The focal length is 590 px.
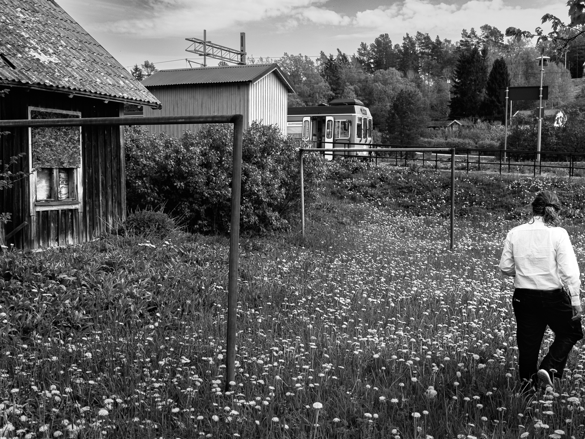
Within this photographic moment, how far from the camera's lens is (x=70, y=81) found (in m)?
10.9

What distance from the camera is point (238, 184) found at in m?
4.24

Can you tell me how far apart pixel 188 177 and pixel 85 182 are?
2341 millimetres

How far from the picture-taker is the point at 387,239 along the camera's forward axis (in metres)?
14.6

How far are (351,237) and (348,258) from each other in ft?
11.1

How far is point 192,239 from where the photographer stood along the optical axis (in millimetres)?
11910

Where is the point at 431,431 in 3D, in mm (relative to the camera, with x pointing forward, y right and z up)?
(3909, 927, -1409)

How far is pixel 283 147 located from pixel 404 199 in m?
8.62

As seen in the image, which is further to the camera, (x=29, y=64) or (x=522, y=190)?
(x=522, y=190)

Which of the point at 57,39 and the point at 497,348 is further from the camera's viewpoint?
the point at 57,39

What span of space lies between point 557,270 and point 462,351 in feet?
4.12

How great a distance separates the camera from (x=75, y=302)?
21.7 feet

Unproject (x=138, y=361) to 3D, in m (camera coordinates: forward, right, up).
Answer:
(5.01, -1.30, -1.20)

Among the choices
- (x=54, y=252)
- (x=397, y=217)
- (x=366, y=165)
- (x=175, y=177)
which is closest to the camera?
(x=54, y=252)

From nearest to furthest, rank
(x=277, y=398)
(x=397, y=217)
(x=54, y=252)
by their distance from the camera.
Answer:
1. (x=277, y=398)
2. (x=54, y=252)
3. (x=397, y=217)

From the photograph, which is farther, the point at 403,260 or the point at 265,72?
the point at 265,72

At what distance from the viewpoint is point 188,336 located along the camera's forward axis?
578 centimetres

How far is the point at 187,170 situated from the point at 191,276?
5.53 meters

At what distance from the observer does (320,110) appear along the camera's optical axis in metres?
34.9

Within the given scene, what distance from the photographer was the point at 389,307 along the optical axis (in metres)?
7.27

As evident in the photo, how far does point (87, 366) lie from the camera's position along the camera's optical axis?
496cm

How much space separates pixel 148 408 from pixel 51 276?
4011 mm

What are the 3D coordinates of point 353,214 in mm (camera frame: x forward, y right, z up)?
(19583, 2016, 165)
